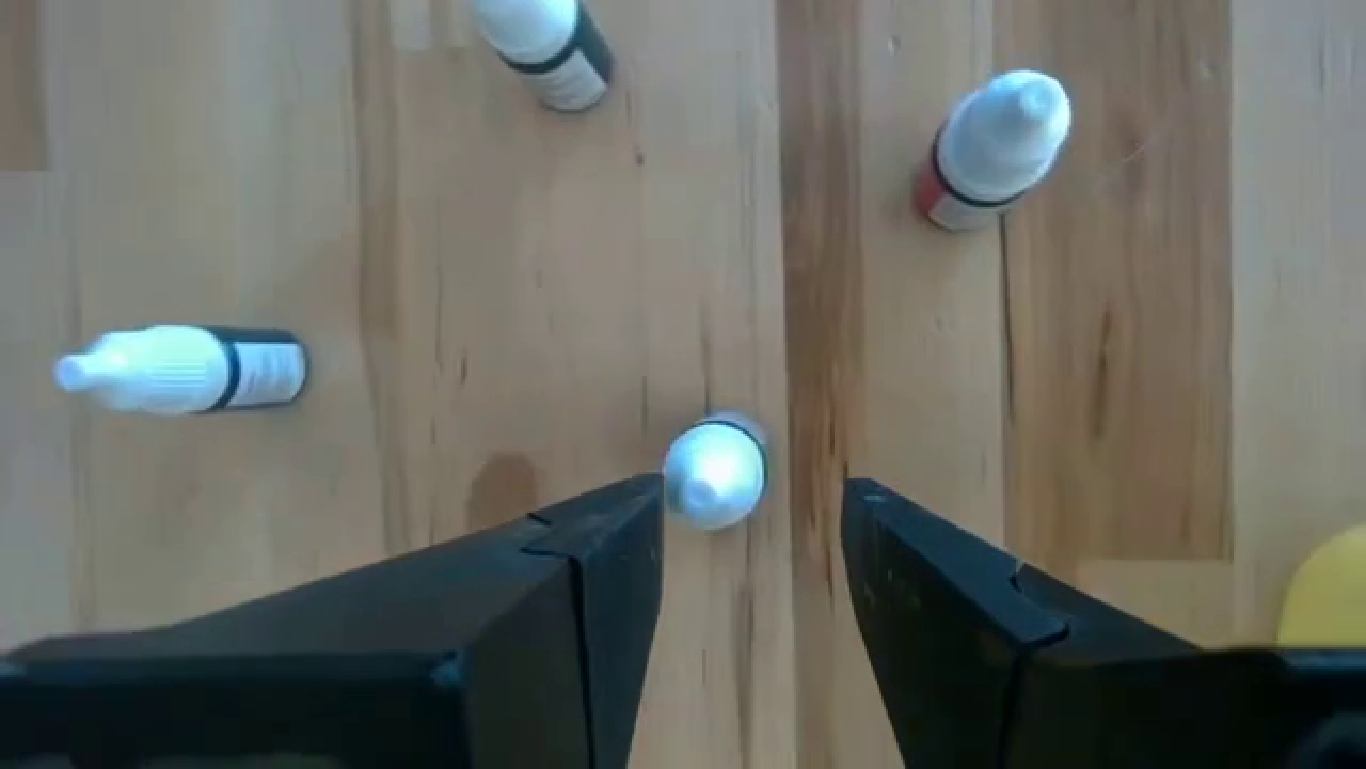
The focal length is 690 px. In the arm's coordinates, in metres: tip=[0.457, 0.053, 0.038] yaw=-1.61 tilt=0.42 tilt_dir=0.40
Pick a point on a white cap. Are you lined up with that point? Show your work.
White cap: pixel (154, 370)
Spot straight below the gripper: (780, 476)
Offset right in the picture ≈ -0.115 m
Offset up in the picture ≈ 0.021 m
Picture right, in the arm's axes = (cos(yaw), sin(yaw)) = (cos(-1.61), sin(-1.61)) = (-0.039, -0.999)
Picture up, in the arm's axes = (-sin(yaw), cos(yaw)) = (0.999, -0.039)
Move = offset right × picture right + offset up × picture up = -0.115 × (-0.039, -0.999) + 0.021 × (0.999, -0.039) = (0.025, 0.114) m
New position = tip + move = (0.457, 0.053) + (0.025, 0.114) = (0.482, 0.167) m
Length of the move = √(0.025² + 0.114²) = 0.117 m
Lined up (within 0.02 m)? 0.117 ≥ 0.02, so no
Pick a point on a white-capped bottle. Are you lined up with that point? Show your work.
White-capped bottle: pixel (543, 35)
Spot straight below the gripper: (780, 476)
Offset right in the picture ≈ -0.041 m
Offset up in the picture ≈ 0.082 m
Picture right, in the arm's axes = (cos(yaw), sin(yaw)) = (cos(-1.61), sin(-1.61)) = (-0.039, -0.999)
Picture up, in the arm's axes = (-sin(yaw), cos(yaw)) = (0.999, -0.039)
Move = offset right × picture right + offset up × picture up = -0.041 × (-0.039, -0.999) + 0.082 × (0.999, -0.039) = (0.084, 0.038) m
New position = tip + move = (0.457, 0.053) + (0.084, 0.038) = (0.541, 0.091) m
Length of the move = √(0.084² + 0.038²) = 0.092 m
Lined up (within 0.02 m)? 0.092 ≥ 0.02, so no
